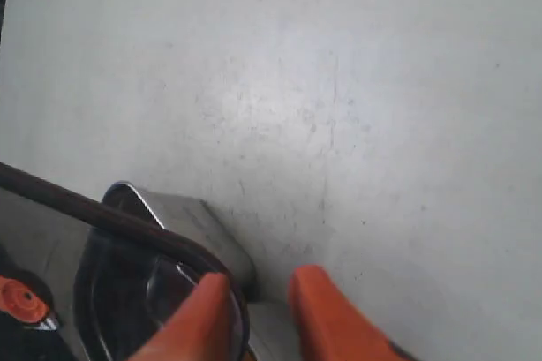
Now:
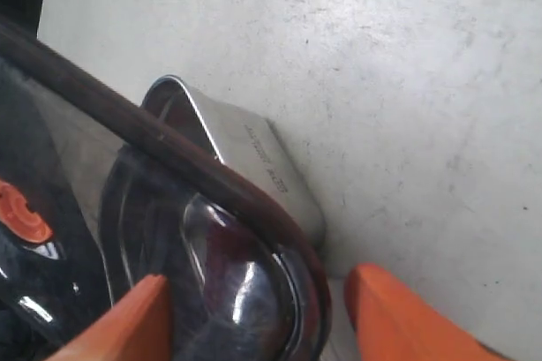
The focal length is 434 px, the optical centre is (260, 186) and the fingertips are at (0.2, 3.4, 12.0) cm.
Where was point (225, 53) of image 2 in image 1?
[161, 157]
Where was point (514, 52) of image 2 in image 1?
[337, 132]
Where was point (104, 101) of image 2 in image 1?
[80, 203]
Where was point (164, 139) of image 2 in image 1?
[124, 221]
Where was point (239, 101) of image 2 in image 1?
[177, 191]
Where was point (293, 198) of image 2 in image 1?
[226, 252]
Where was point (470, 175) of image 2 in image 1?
[331, 210]
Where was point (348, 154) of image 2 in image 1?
[259, 213]
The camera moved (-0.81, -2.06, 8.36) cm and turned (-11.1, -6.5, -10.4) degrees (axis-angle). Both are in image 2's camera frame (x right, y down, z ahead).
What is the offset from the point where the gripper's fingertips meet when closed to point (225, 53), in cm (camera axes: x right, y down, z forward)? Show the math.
Same point in image 1: (161, 157)
Lens distortion: small
Corrected for the turn = (161, 157) rotated by (11.1, 6.5, 10.4) degrees = (224, 59)
Disparity in y = 59 - 53 = 6 px, too small to triangulate
Depth by eye ~ 30.7 cm
Right of the camera = (x - centre x) * depth / focal length = (225 - 260) * 30.7 / 434 = -2.5 cm
Down from the camera = (y - centre y) * depth / focal length = (53 - 186) * 30.7 / 434 = -9.4 cm
Offset = (right, down, depth) - fingertips = (-2.5, -9.4, 30.7) - (0.2, 3.4, 12.0) = (-2.7, -12.8, 18.7) cm
Between the fingers? no
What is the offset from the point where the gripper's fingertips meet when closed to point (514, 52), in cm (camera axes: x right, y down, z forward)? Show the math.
Same point in image 1: (337, 132)
Lens distortion: small
Corrected for the turn = (337, 132) rotated by (11.1, 6.5, 10.4) degrees = (411, 62)
Disparity in x = 411 - 514 = -103 px
Pixels from centre = 411 - 260 = 151 px
Depth = (focal length * move right - pixels from centre * move ahead) / disparity = (434 * (-0.81) - 151 * 8.36) / (-103) = (-351.54 - 1262.36) / (-103) = -1613.9 / (-103) = 15.7 cm
Right of the camera = (x - centre x) * depth / focal length = (514 - 260) * 15.7 / 434 = 9.2 cm
Down from the camera = (y - centre y) * depth / focal length = (52 - 186) * 15.7 / 434 = -4.8 cm
Offset = (right, down, depth) - fingertips = (9.2, -4.8, 15.7) - (0.2, 3.4, 12.0) = (9.0, -8.2, 3.7) cm
Between the fingers? no
